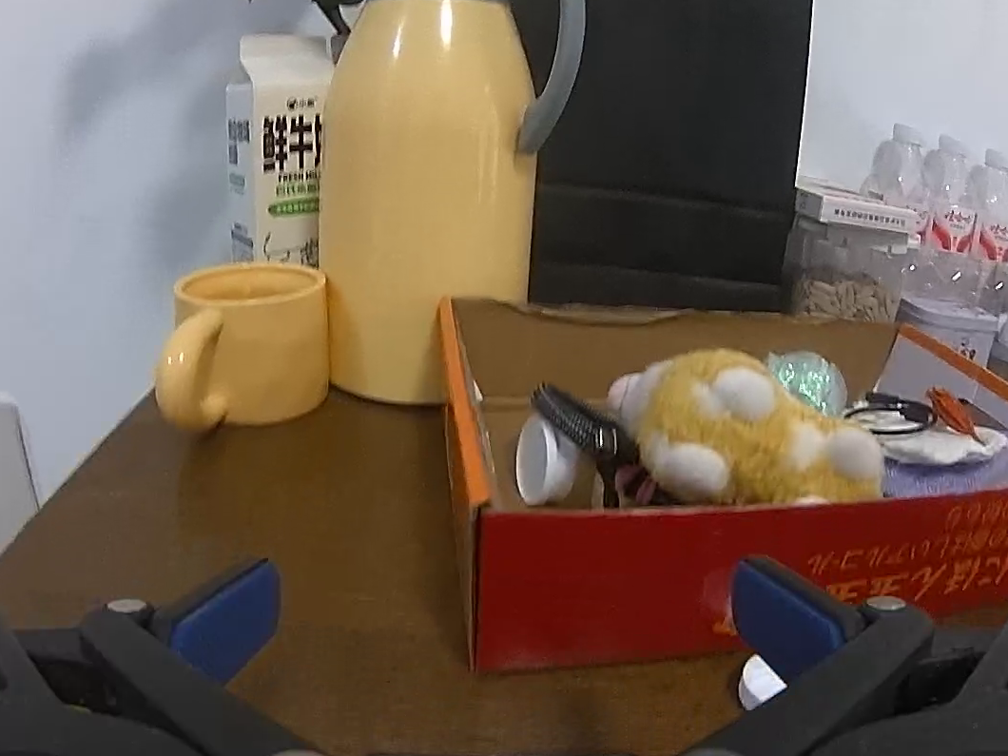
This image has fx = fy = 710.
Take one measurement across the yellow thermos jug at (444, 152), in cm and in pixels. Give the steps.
True size ≈ 13.0 cm
Edges: (325, 126), (534, 173)
Size in the image = √((534 − 325)² + (173 − 126)²) = 214 px
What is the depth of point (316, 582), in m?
0.28
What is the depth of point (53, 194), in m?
0.64
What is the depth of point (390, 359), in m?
0.43
